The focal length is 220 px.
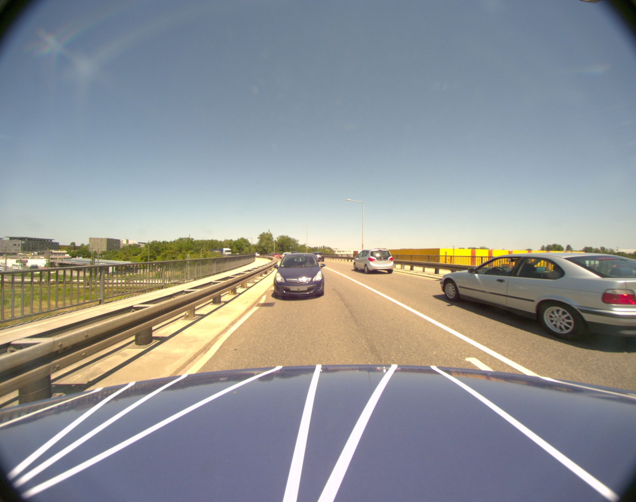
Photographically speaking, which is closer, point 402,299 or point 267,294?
point 402,299

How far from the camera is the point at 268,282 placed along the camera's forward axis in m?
11.4

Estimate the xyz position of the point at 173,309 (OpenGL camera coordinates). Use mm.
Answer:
(-2880, -1102, -4420)

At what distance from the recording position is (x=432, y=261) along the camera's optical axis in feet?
56.0

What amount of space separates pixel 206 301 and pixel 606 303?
6.61m

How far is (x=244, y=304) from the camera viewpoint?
22.4 feet

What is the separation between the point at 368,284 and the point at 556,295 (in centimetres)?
731

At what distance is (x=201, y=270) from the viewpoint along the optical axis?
1096cm

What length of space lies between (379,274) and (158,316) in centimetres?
1356

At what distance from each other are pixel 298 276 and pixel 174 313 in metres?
3.96

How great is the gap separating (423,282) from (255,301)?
790 cm

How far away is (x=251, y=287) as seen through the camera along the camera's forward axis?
31.2 feet

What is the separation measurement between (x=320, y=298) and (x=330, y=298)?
1.20ft

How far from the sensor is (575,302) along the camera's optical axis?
330cm

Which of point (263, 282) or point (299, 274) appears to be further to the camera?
point (263, 282)

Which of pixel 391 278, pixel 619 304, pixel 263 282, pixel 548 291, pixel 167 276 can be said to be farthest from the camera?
pixel 391 278

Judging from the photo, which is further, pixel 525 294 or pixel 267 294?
pixel 267 294

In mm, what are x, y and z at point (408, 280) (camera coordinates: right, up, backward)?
(4710, -1409, -11836)

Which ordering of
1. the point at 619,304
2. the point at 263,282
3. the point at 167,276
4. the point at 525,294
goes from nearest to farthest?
the point at 619,304 < the point at 525,294 < the point at 167,276 < the point at 263,282

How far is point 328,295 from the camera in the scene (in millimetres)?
8315

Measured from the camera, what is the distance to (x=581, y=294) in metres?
3.29

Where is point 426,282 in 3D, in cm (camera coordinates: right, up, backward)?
(508, -140, -1057)

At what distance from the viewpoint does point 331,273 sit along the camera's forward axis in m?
16.1
